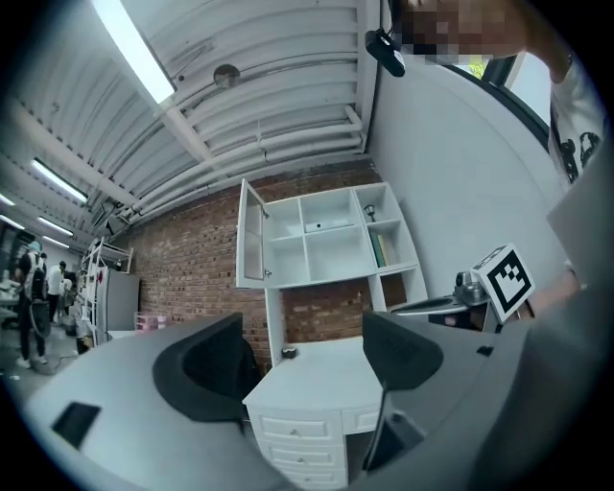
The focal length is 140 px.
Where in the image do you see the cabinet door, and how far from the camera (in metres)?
[252,236], 0.851 metres

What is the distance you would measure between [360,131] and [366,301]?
1.63m

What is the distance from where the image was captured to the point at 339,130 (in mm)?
1131

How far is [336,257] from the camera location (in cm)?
117.4

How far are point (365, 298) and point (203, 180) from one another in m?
2.15

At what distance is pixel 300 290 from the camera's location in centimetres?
121.0

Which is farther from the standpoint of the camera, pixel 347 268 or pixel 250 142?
pixel 250 142

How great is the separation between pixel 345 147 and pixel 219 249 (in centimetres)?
177.6

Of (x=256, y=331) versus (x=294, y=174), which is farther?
(x=294, y=174)

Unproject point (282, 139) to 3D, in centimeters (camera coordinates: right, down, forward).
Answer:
(-23.9, -97.2, 118.9)

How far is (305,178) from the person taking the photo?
158.3cm

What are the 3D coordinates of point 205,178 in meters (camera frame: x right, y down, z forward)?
(-1.227, -0.766, 1.452)

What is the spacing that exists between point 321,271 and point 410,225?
85.0 cm

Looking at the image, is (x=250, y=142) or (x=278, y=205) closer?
(x=278, y=205)

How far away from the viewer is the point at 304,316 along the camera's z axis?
113.6 cm

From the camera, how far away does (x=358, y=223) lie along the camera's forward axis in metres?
1.01

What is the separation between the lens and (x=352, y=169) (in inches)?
60.82

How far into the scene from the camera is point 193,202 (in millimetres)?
1778
